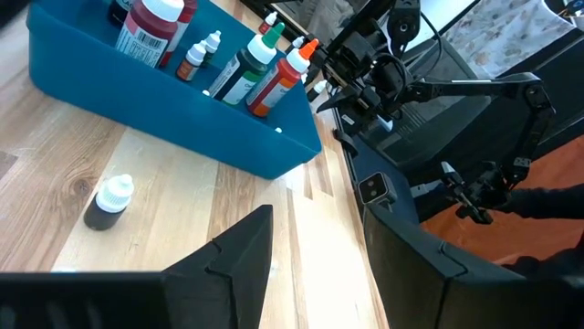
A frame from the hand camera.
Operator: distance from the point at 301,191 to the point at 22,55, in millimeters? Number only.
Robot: 294
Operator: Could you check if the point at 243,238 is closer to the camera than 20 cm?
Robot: Yes
